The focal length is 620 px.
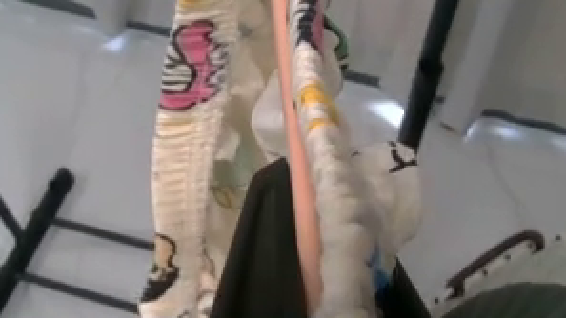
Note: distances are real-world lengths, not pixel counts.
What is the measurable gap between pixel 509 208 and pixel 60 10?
1.299m

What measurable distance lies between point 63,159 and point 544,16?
109.9 cm

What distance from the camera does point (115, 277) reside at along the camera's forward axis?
1.266 meters

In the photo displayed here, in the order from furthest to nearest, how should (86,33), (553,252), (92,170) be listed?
1. (86,33)
2. (92,170)
3. (553,252)

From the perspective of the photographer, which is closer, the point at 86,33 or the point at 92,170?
the point at 92,170

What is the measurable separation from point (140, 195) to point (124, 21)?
0.538 m

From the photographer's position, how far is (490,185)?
142.3 cm

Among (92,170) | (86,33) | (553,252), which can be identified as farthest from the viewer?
(86,33)

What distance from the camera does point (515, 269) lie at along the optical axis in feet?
2.837

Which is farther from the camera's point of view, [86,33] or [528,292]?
[86,33]

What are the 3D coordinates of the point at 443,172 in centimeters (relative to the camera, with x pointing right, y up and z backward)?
(36.3, -3.2, -143.9)

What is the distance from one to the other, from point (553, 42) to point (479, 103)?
191mm

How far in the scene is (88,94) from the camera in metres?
1.565

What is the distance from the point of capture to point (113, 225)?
1.339m

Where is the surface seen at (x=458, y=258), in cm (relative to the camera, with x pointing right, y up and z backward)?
(37.1, -21.3, -132.8)

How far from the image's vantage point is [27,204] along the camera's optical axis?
1.369m

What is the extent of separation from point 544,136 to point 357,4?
54.1cm

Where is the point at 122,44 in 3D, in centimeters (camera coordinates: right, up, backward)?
(-43.7, 30.8, -166.6)

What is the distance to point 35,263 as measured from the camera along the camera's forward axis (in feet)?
4.193

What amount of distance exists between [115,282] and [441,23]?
90.8 centimetres

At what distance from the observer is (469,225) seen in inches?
53.88

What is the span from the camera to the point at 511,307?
99.8 cm
